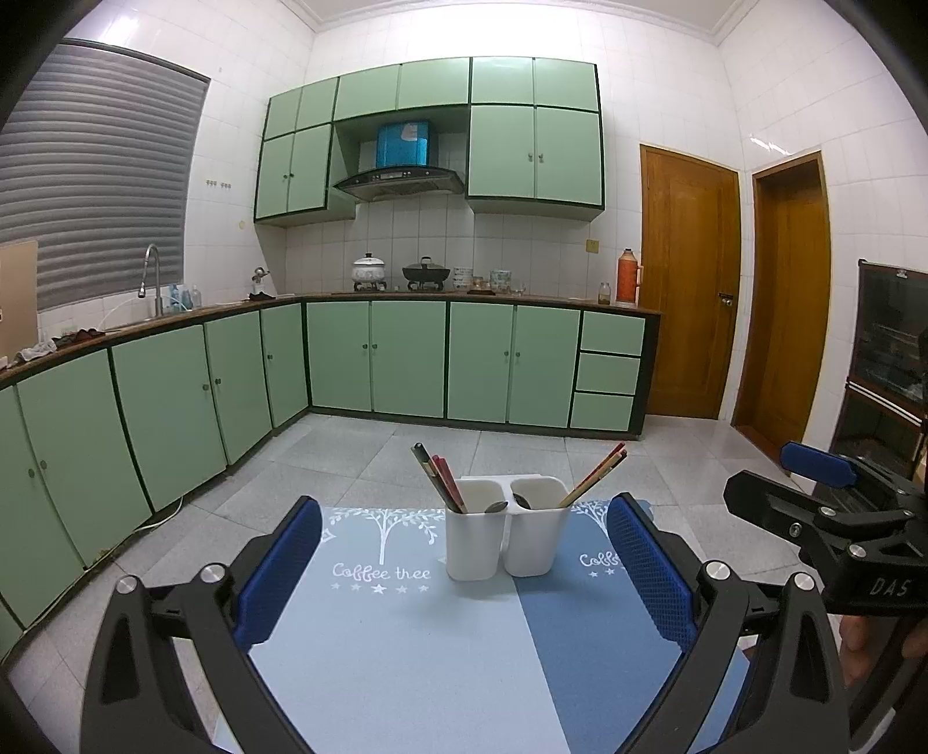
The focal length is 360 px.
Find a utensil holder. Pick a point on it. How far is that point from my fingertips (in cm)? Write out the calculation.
Where the fingertips would meet: pixel (464, 487), depth ≈ 13.1 cm
Utensil holder: pixel (471, 535), depth ≈ 38.5 cm
Forward = object depth - fingertip depth = 38.5 - 13.1 = 25.4 cm
Right of the fingertips ≈ 0.8 cm
Down from the fingertips ≈ 12.6 cm
Total distance = √(forward² + right² + down²) = √(25.4² + 0.8² + 12.6²) = 28.4 cm
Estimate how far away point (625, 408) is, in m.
1.946
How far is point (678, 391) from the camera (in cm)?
241.3
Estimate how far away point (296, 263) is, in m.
2.523
